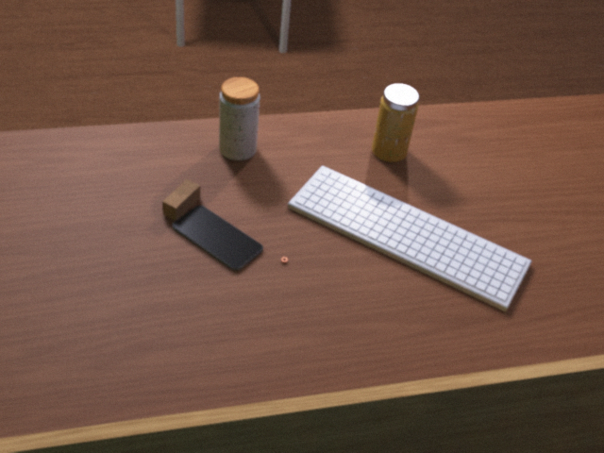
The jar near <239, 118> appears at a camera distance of 1.47 m.
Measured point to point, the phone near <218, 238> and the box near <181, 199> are 0.10 m apart.
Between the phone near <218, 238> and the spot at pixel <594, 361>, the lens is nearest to the spot at pixel <594, 361>.
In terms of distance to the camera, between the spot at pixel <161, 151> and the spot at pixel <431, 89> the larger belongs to the spot at pixel <431, 89>.
